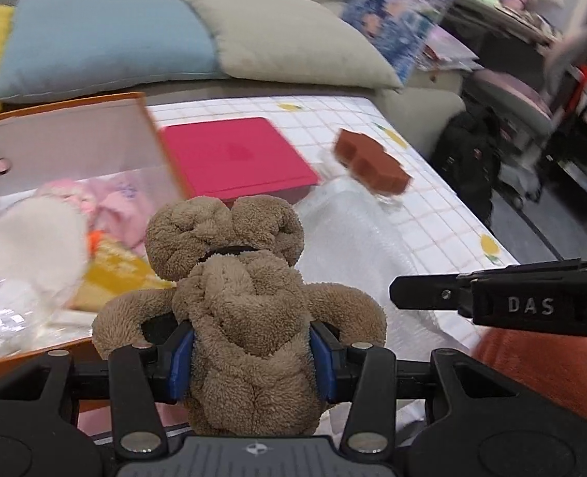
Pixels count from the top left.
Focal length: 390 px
Q: Which object lies further away from the lens, the point at 524,417 or the point at 539,56?
A: the point at 539,56
Q: Guess how far the point at 43,226 is from the lens. (in m)
A: approximately 0.317 m
Q: the camera and the point at 39,230 less than 0.7 m apart?
A: yep
Q: Depth reading at the point at 249,347 in m?
A: approximately 0.127 m
Q: which of the point at 280,68 and the point at 540,163 does the camera see from farther away
A: the point at 540,163
Q: Length of the straight line joining the point at 539,56 and the point at 43,226 in m?
A: approximately 2.130 m
Q: Distance, the point at 280,68 to the point at 39,230 in m?
A: approximately 0.542 m
